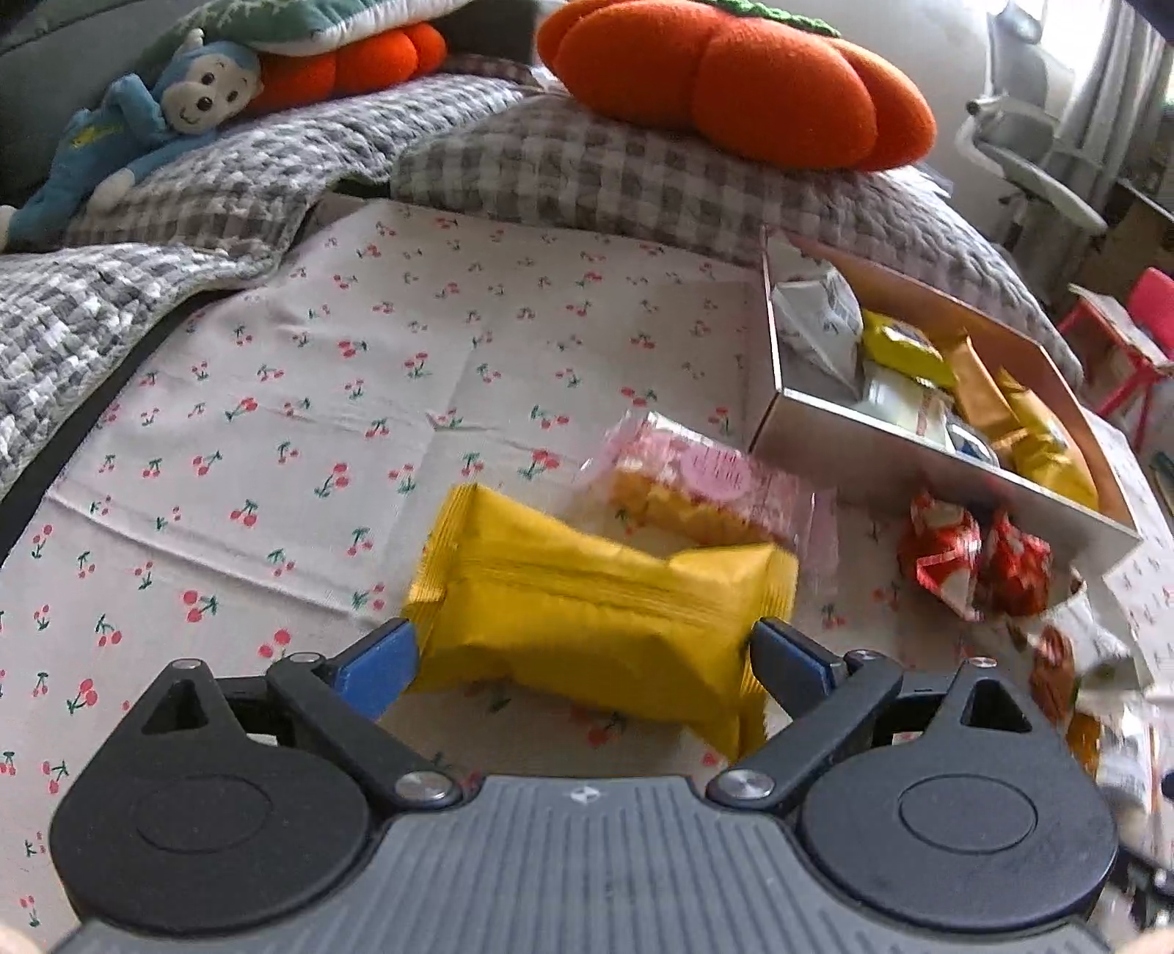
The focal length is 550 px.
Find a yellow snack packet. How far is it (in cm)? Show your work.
Location: (532, 601)
Edge pixels: (413, 582), (746, 651)
Apparent span = √((746 - 413)² + (651 - 582)²) = 340 px
True span ≈ 9.0 cm
Depth = focal length · true span / apparent span = 550 · 9.0 / 340 = 14.6 cm
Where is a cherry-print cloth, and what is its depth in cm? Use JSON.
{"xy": [246, 508], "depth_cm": 19.4}
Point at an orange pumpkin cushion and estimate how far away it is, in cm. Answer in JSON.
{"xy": [764, 81], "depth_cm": 27.6}
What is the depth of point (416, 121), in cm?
42.8
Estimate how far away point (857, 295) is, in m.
0.329
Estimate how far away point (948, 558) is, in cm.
16.9
